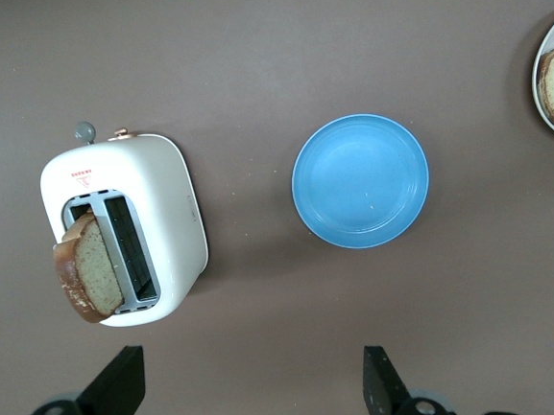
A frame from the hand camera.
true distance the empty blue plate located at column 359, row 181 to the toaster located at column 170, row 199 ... 0.27 metres.
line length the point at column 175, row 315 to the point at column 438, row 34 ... 0.59 metres.
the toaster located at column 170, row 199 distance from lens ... 0.46 metres.
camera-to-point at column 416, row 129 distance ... 0.54 metres.
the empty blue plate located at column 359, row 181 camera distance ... 0.55 metres.
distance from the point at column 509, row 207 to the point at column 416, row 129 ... 0.19 metres.
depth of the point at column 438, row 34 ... 0.51 metres.
